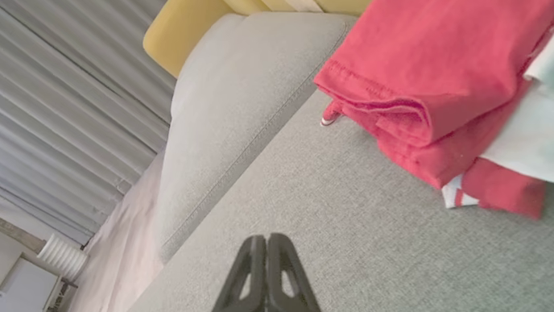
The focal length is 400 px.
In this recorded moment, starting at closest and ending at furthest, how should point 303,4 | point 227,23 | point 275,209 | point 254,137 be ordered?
point 275,209 < point 254,137 < point 303,4 < point 227,23

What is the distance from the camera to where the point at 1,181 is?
12.283 ft

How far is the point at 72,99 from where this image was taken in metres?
3.647

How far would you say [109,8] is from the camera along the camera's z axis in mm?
3509

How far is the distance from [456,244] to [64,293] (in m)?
3.732

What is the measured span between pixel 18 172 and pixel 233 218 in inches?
164.42

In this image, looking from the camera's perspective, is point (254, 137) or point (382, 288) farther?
point (254, 137)

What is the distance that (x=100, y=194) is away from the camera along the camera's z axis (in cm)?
394.8

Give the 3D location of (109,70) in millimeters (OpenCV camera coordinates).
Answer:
(-1506, -758, 3643)

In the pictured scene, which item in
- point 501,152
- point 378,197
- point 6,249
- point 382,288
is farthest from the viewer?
point 6,249

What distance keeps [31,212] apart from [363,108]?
4504 millimetres

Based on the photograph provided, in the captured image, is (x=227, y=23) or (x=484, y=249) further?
(x=227, y=23)

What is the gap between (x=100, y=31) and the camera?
3.546m

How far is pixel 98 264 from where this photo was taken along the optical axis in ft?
9.415

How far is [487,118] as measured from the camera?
169 millimetres

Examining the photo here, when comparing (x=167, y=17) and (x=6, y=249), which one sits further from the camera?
(x=6, y=249)

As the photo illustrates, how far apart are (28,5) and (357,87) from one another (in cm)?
398.0

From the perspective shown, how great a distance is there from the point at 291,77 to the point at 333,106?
41.5 cm

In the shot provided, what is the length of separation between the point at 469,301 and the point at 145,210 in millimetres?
2795

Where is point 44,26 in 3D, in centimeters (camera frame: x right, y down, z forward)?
(-196.7, -109.2, 344.9)

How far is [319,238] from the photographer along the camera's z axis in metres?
0.247

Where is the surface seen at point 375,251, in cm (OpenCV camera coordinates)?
(5.2, 5.0, 20.7)

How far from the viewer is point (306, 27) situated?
2.576ft
